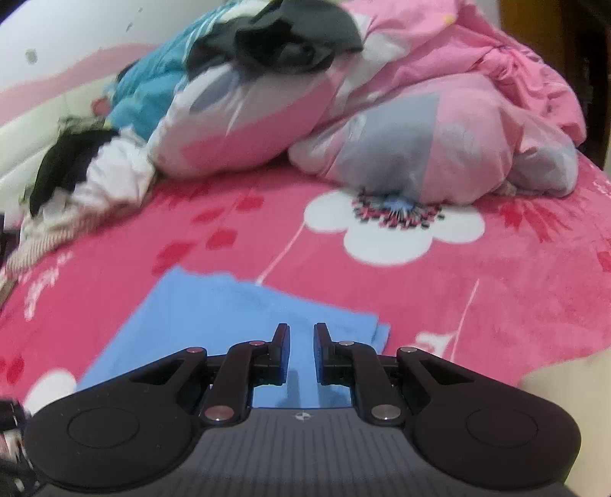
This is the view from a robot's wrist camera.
The dark garment seen at 290,36 lies at roughly 31.9 cm from the camera.
Measured from the camera, the point at 252,256 is 34.1 cm away.
For the point at 89,347 versus the point at 198,172, closer to the camera is the point at 89,347.
Given the point at 236,34 and the point at 346,429, the farther one from the lens is the point at 236,34.
When the point at 258,236 and the point at 400,323 are compared by camera distance, the farther is the point at 258,236.
